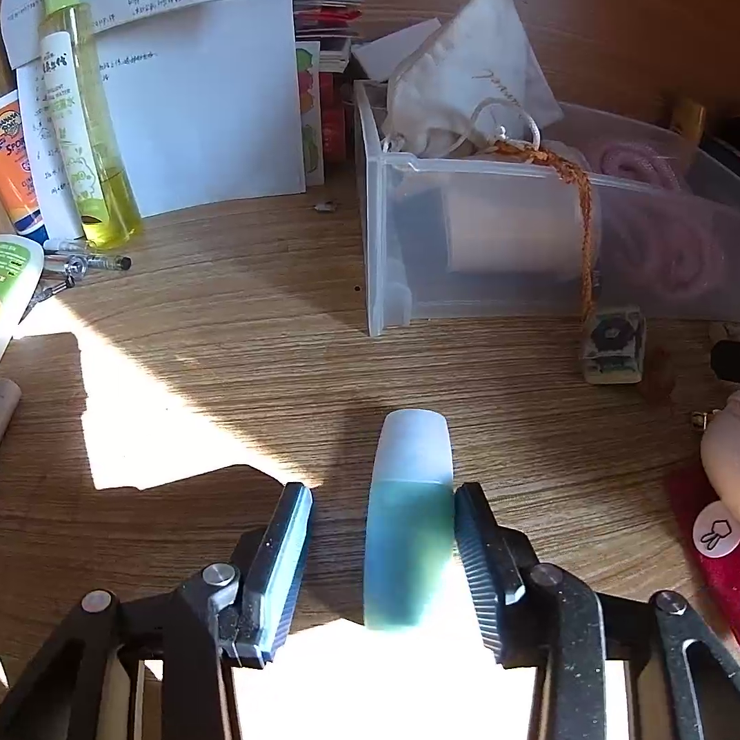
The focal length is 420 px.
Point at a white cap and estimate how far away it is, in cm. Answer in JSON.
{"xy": [413, 449], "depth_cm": 11.3}
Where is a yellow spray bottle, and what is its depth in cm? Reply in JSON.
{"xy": [87, 121], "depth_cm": 16.6}
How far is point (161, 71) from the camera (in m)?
0.18
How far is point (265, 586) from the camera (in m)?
0.07
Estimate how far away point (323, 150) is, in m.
0.27
